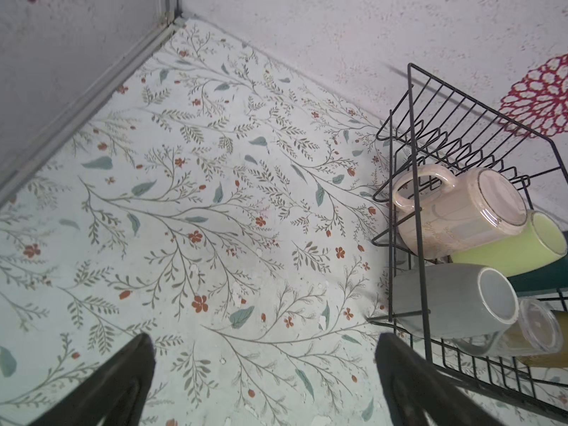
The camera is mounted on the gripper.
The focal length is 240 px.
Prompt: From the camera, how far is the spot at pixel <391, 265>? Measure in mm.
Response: 307 mm.

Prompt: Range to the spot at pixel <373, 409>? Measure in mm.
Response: 294 mm.

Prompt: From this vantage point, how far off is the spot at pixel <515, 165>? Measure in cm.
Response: 59.7 cm.

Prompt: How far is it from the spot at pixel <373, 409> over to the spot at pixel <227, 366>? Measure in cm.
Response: 18.3 cm.

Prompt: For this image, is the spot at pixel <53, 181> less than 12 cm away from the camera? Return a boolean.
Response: False

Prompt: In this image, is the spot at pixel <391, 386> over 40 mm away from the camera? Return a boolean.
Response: True

